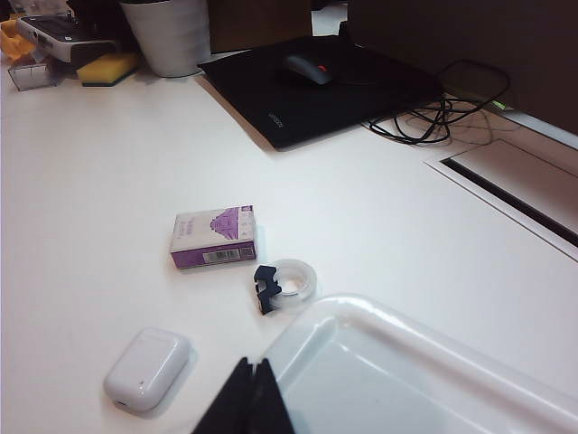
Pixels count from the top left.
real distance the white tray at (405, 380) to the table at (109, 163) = 45.5 cm
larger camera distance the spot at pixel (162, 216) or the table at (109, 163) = the table at (109, 163)
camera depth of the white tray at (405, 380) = 26.7 cm
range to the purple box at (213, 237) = 36.3 cm
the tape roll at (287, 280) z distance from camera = 34.0 cm
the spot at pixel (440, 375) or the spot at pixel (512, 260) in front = the spot at pixel (440, 375)
